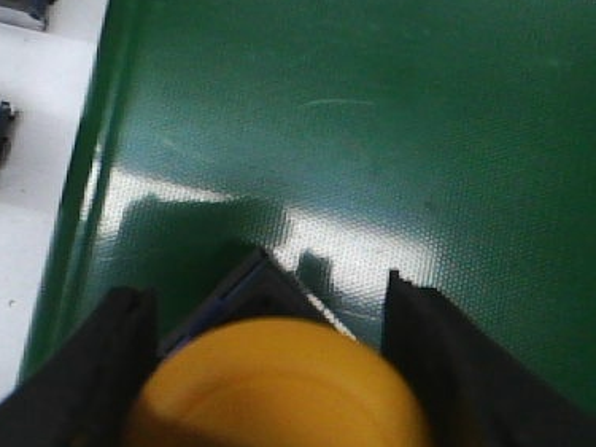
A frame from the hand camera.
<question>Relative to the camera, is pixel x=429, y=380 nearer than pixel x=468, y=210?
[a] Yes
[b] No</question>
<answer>a</answer>
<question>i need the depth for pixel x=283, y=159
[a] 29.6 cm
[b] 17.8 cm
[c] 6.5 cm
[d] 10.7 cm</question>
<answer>b</answer>
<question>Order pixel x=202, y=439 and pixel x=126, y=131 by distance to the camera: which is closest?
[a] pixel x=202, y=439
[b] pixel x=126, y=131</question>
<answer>a</answer>
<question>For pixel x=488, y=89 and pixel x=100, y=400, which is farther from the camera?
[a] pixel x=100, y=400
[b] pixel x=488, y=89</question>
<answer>b</answer>
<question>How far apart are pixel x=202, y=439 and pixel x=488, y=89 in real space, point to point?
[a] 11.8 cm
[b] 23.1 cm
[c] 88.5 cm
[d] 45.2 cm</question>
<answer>a</answer>
